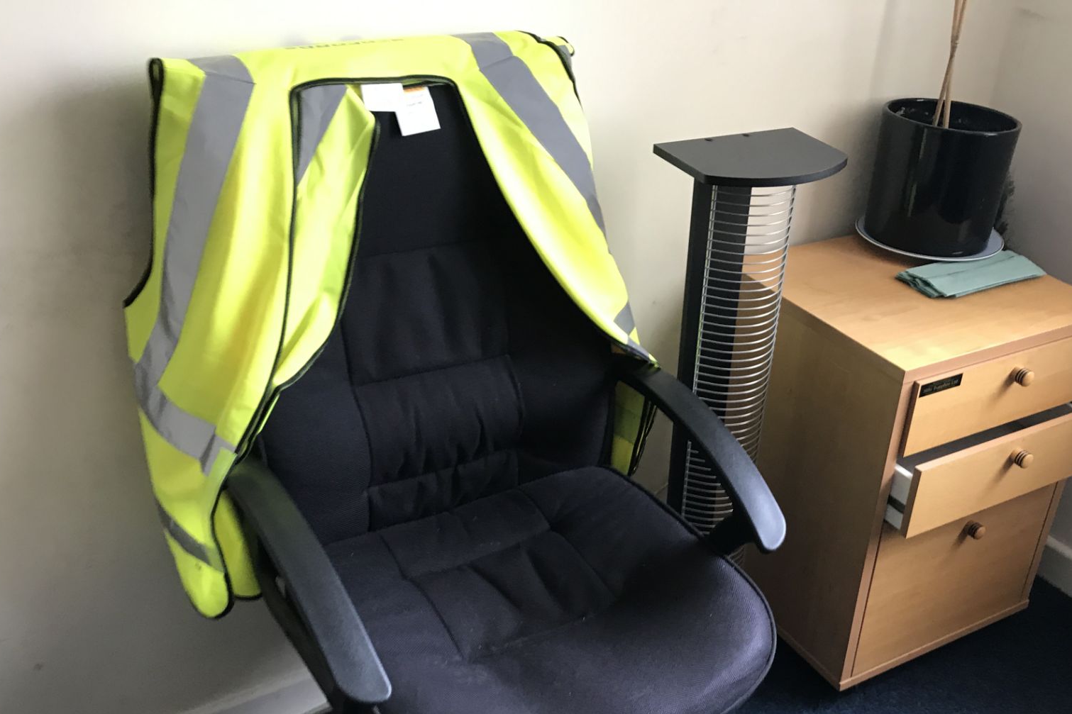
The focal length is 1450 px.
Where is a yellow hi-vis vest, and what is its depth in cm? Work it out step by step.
Location: (297, 244)
Opposite edges: (142, 415), (559, 40)
Size in the image = √((559 - 142)² + (415 - 40)²) = 561 px
True size ≈ 62.0 cm
Depth = focal length · true size / size in the image = 1450 · 62.0 / 561 = 160.2 cm
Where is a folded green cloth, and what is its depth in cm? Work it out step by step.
Location: (970, 275)
Opposite edges: (897, 279), (1043, 270)
Size in the image = √((1043 - 897)² + (279 - 270)²) = 146 px
True size ≈ 21.2 cm
Depth = focal length · true size / size in the image = 1450 · 21.2 / 146 = 210.5 cm
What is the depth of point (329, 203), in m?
1.615
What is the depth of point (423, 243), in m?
1.742
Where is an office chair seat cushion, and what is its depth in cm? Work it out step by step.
Location: (552, 634)
Opposite edges: (376, 643), (772, 627)
Size in the image = √((772 - 376)² + (643 - 627)²) = 396 px
True size ≈ 45.7 cm
Depth = focal length · true size / size in the image = 1450 · 45.7 / 396 = 167.3 cm
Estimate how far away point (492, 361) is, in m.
1.828
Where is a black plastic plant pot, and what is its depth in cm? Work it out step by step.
Location: (938, 177)
Opposite edges: (904, 249), (974, 105)
Size in the image = √((974 - 904)² + (249 - 105)²) = 160 px
True size ≈ 23.0 cm
Depth = focal length · true size / size in the image = 1450 · 23.0 / 160 = 208.4 cm
